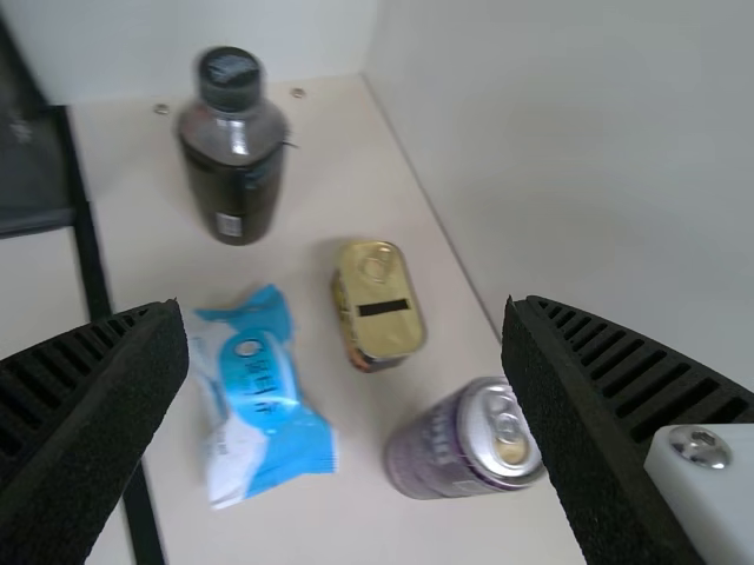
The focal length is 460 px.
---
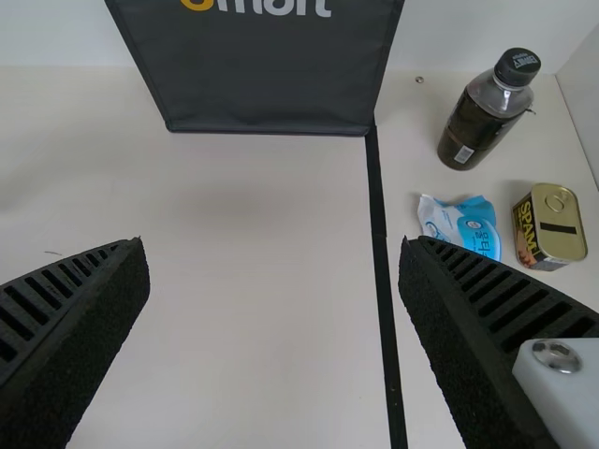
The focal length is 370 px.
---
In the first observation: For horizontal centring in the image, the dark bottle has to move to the right.
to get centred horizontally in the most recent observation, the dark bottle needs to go left.
